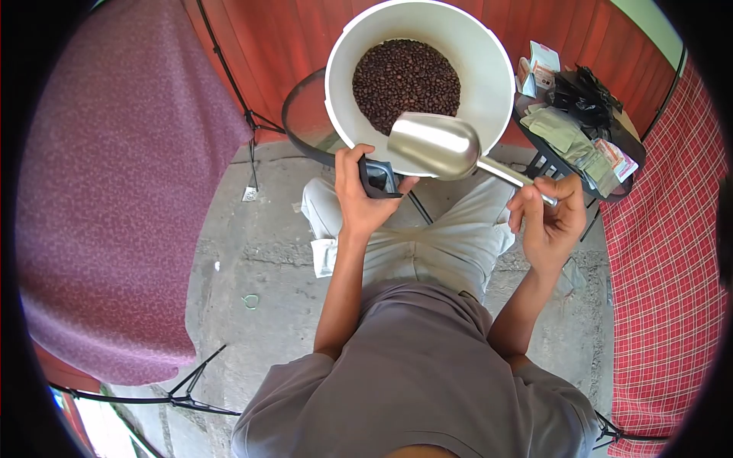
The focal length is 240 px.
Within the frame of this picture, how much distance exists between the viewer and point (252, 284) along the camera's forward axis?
1036 millimetres

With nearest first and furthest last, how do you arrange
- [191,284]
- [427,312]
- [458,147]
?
1. [458,147]
2. [427,312]
3. [191,284]

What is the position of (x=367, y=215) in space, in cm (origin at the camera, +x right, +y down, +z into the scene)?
(-1.0, -2.0, 31.9)

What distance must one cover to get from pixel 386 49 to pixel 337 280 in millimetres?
438

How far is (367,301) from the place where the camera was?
15.81 inches

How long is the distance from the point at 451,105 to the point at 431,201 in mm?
790

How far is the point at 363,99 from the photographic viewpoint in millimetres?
382

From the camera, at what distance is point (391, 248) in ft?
1.620

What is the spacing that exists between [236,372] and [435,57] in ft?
4.513

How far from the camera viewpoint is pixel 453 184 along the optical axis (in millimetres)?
1144

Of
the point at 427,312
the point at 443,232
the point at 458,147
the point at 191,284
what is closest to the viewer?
the point at 458,147

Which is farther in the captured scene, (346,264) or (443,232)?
(443,232)

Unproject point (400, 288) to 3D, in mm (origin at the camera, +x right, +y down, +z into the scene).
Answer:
(44, 99, 391)

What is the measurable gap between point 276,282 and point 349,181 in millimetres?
929

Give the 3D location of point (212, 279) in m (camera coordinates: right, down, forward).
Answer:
(-0.884, 0.267, 1.043)

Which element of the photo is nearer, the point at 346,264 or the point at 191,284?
the point at 346,264

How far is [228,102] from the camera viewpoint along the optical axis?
85.1 centimetres

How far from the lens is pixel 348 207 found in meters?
0.311

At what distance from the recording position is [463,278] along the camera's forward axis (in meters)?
0.427

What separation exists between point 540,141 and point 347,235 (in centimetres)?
53.7

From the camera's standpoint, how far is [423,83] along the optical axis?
1.217 ft

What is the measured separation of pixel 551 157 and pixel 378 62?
48.8cm

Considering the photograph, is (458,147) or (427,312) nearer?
(458,147)
